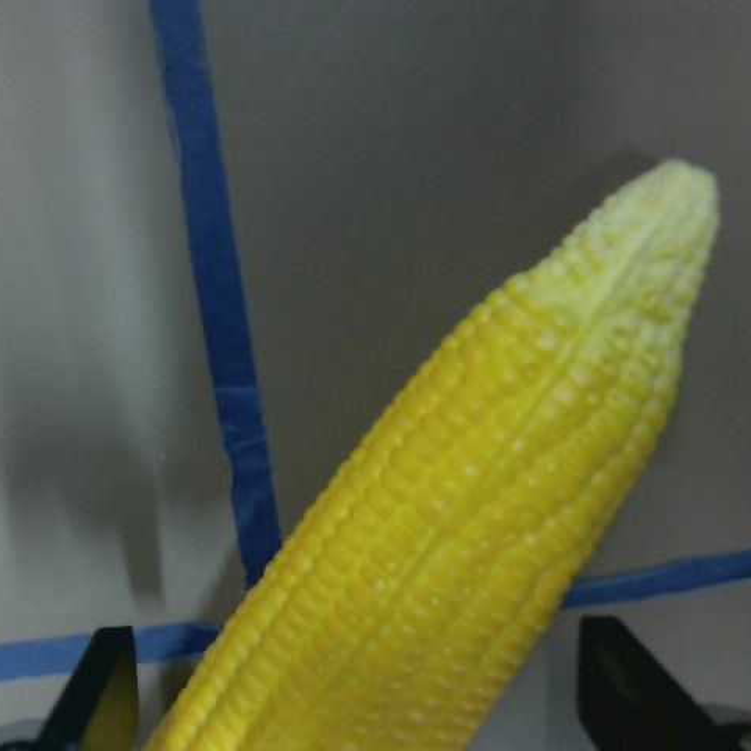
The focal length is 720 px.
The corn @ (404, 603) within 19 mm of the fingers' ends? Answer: no
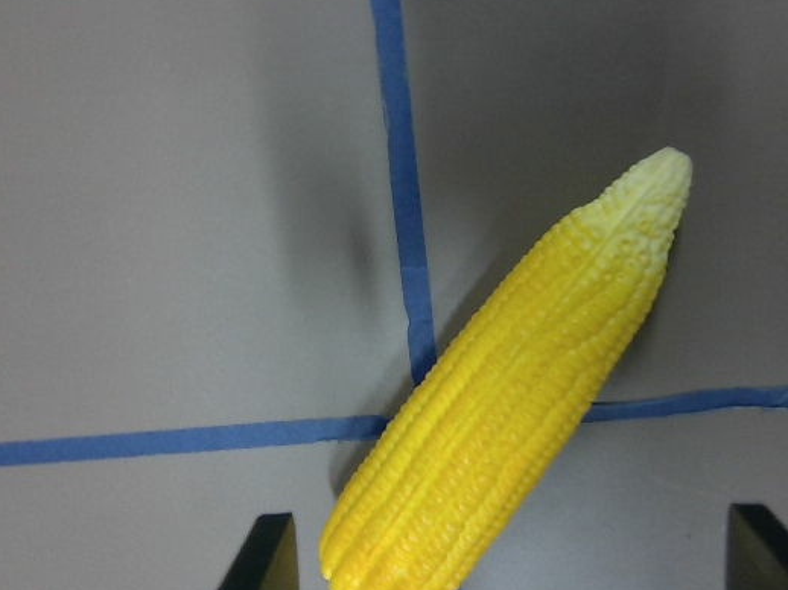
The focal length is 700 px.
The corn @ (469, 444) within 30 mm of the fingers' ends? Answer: no
